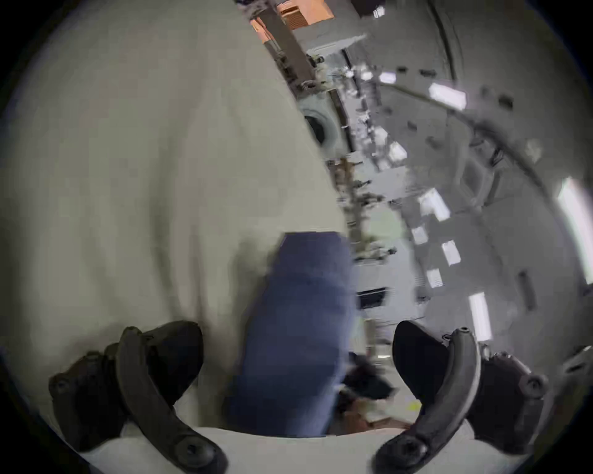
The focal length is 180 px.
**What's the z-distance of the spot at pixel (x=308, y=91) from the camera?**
That's 106.2 cm.

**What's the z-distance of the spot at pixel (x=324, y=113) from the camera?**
That's 110.7 cm.

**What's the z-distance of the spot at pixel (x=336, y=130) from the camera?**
That's 120.9 cm.

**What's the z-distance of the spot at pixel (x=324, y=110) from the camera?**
That's 108.7 cm.

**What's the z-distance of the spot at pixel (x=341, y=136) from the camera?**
That's 124.4 cm.

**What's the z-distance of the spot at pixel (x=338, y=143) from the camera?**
That's 130.5 cm.

